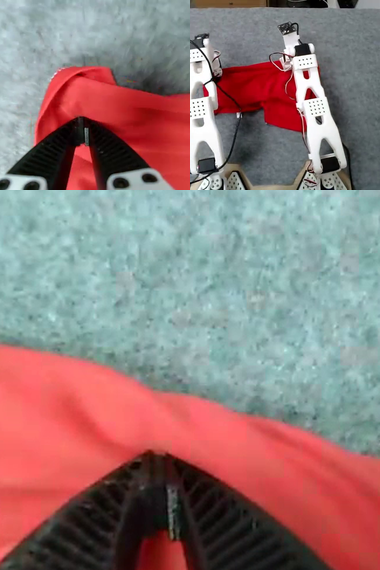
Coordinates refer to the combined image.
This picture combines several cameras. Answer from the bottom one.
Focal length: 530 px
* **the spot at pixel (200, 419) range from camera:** 11.7 cm
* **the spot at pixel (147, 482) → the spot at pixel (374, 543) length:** 5.3 cm
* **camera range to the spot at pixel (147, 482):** 11.4 cm
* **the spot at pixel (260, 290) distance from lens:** 11.4 cm
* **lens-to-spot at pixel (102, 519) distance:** 10.3 cm
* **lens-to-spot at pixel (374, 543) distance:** 11.8 cm
